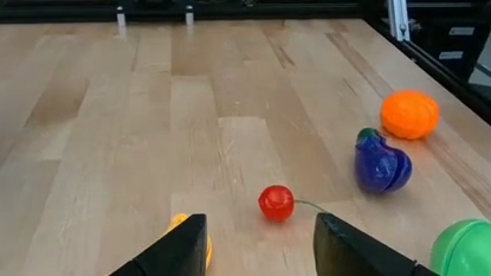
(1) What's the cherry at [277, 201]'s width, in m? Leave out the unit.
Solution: 0.024
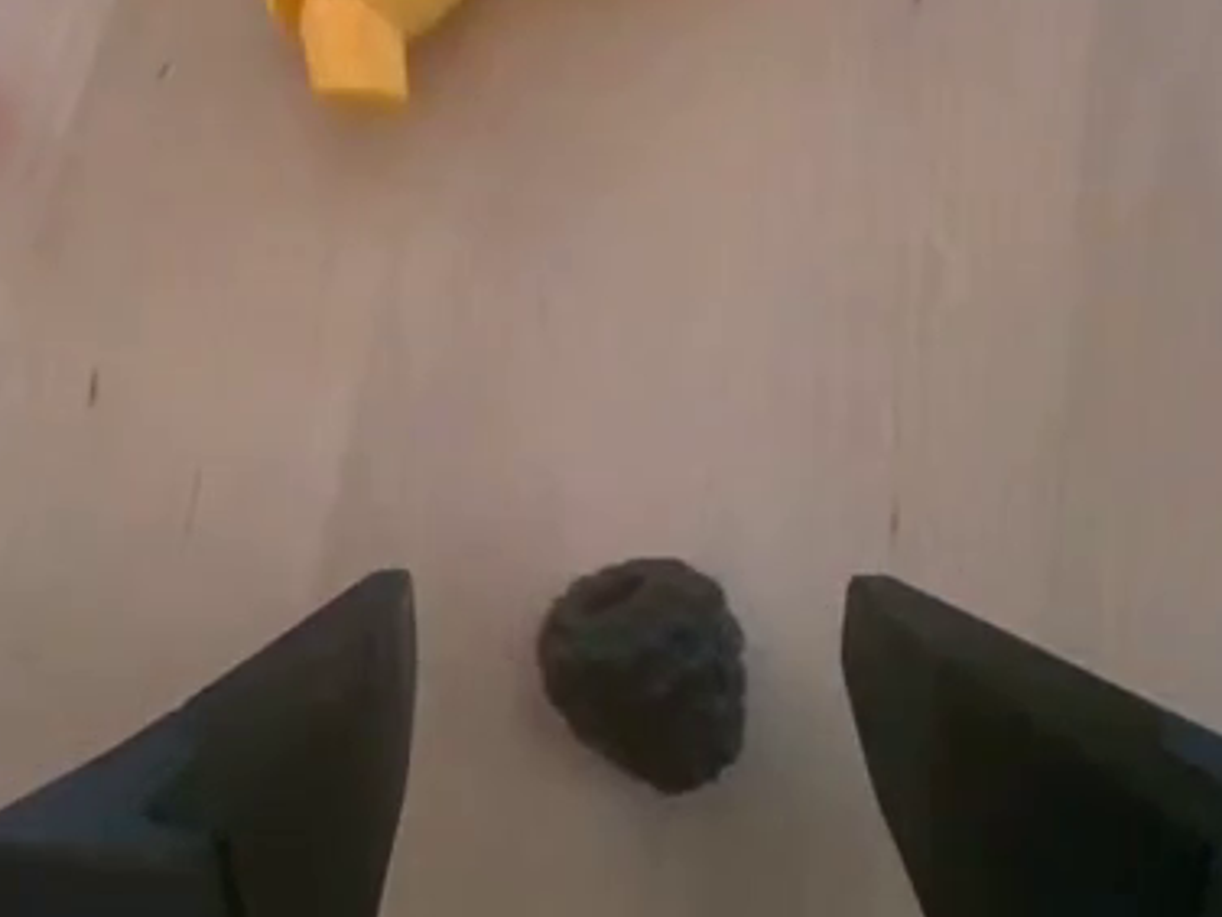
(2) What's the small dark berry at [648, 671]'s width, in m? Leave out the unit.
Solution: 0.024
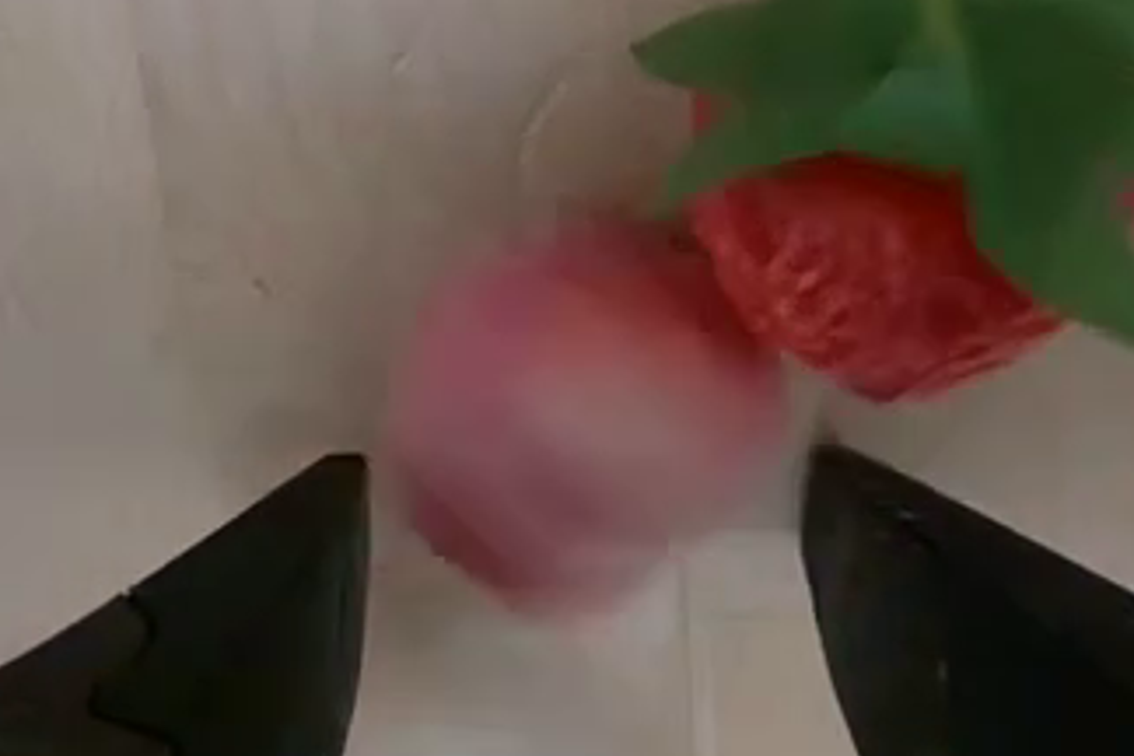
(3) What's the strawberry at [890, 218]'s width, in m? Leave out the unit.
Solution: 0.016
